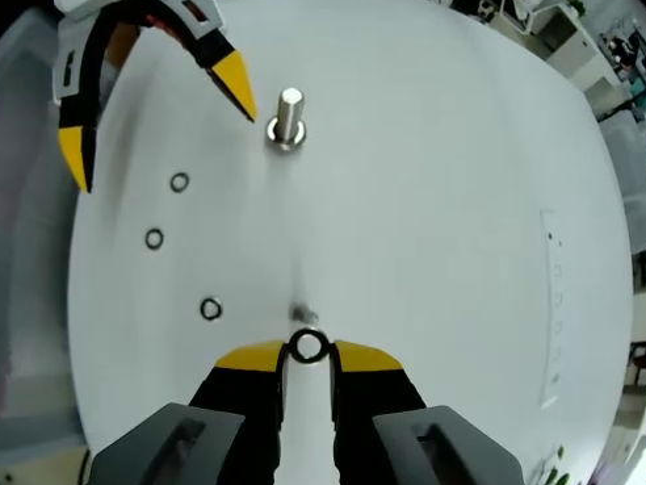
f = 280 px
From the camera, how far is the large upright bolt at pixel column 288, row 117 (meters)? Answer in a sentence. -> The distance between the lens and the large upright bolt at pixel column 288, row 117 is 0.198 m.
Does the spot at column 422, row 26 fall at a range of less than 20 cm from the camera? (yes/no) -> no
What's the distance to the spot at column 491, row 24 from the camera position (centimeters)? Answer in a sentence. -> The camera is separated from the spot at column 491, row 24 by 142.6 cm.
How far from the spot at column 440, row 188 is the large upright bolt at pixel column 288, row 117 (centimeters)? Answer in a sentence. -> distance from the large upright bolt at pixel column 288, row 117 to the spot at column 440, row 188 is roughly 17.5 cm
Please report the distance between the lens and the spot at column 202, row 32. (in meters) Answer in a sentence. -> Seen from the camera, the spot at column 202, row 32 lies at a depth of 0.128 m.
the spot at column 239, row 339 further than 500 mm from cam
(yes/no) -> no
